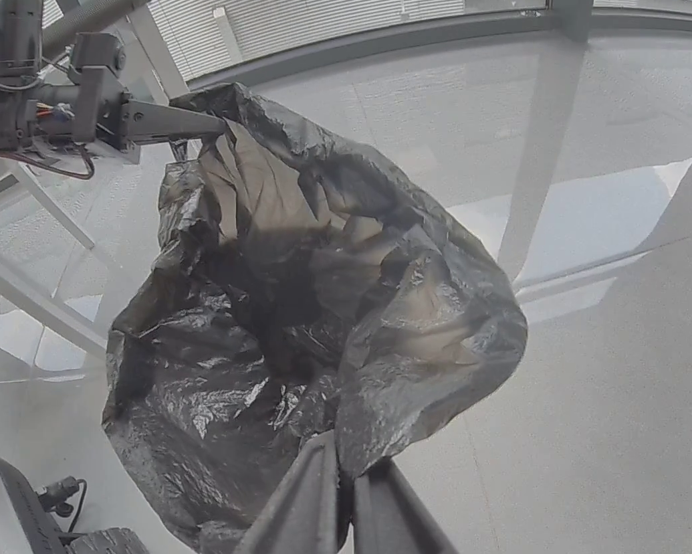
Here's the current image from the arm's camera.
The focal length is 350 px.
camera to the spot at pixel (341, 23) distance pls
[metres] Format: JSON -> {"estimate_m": 0.933}
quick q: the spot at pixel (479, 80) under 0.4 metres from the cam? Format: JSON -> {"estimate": false}
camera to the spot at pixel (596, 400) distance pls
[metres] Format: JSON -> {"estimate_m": 0.366}
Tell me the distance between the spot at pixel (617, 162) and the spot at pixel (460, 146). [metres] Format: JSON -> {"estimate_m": 0.329}
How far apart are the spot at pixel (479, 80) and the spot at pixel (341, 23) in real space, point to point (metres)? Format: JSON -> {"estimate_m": 0.487}
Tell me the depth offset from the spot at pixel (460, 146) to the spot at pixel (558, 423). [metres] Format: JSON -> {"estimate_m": -0.296}
